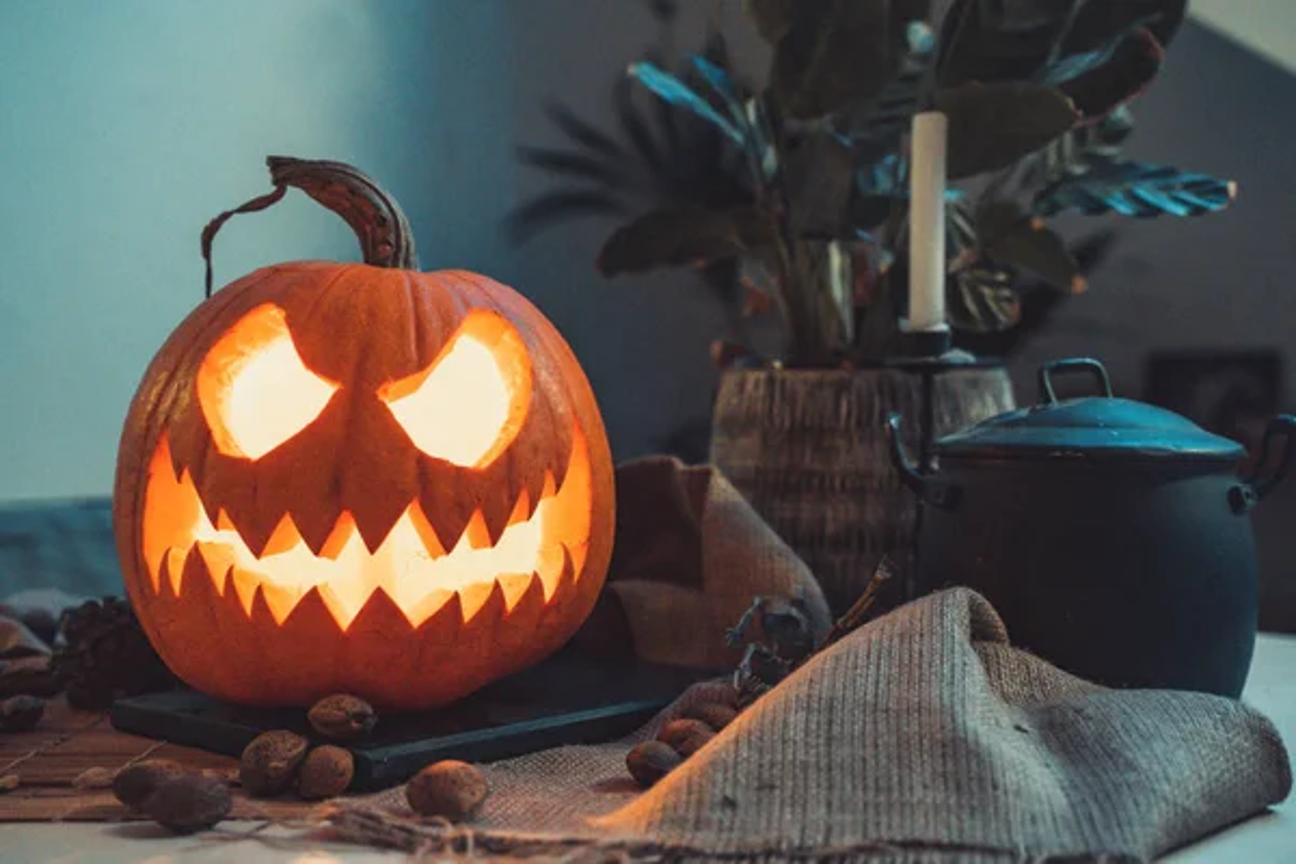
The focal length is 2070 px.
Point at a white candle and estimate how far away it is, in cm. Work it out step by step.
Position in the image: (927, 221)
Edges: (925, 329), (932, 111)
Apparent size = √((932 − 925)² + (329 − 111)²) = 218 px
Actual size ≈ 16.9 cm
Depth = focal length × actual size ÷ apparent size = 2070 × 16.9 ÷ 218 = 160.5 cm
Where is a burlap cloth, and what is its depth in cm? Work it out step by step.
Position in the image: (882, 733)
Edges: (383, 798), (1290, 778)
Apparent size = √((1290 − 383)² + (798 − 778)²) = 907 px
Actual size ≈ 50.1 cm
Depth = focal length × actual size ÷ apparent size = 2070 × 50.1 ÷ 907 = 114.3 cm
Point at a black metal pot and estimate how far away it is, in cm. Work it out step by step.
Position in the image: (1104, 532)
Edges: (893, 446), (1256, 592)
Apparent size = √((1256 − 893)² + (592 − 446)²) = 391 px
Actual size ≈ 24.8 cm
Depth = focal length × actual size ÷ apparent size = 2070 × 24.8 ÷ 391 = 131.3 cm
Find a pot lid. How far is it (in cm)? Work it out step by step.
Position in the image: (1089, 428)
Edges: (940, 439), (1245, 450)
Apparent size = √((1245 − 940)² + (450 − 439)²) = 305 px
Actual size ≈ 19.4 cm
Depth = focal length × actual size ÷ apparent size = 2070 × 19.4 ÷ 305 = 131.7 cm
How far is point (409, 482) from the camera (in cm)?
127.2
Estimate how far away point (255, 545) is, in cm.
126.4
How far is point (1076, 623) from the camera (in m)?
1.308
